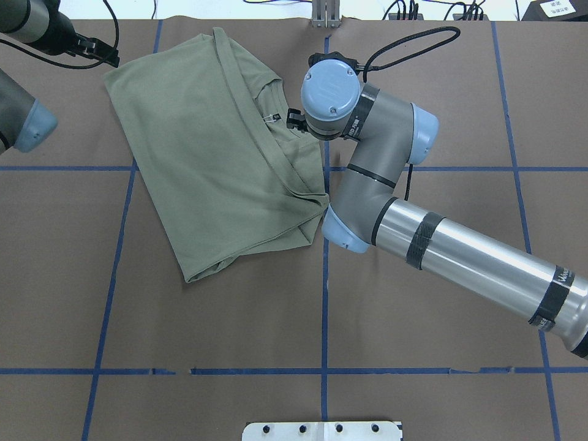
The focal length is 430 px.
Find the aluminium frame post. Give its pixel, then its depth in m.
(325, 13), 0.991 m
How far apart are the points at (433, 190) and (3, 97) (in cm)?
74.0
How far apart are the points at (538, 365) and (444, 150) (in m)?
0.452
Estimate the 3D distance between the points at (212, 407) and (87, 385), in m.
0.219
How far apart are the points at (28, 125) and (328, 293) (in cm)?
54.4
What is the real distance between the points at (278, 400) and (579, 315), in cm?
49.8
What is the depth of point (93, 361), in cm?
76.1
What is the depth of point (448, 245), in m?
0.534
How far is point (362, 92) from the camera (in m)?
0.573
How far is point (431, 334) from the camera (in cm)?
78.7
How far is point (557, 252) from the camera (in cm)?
83.9
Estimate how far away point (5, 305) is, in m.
0.790
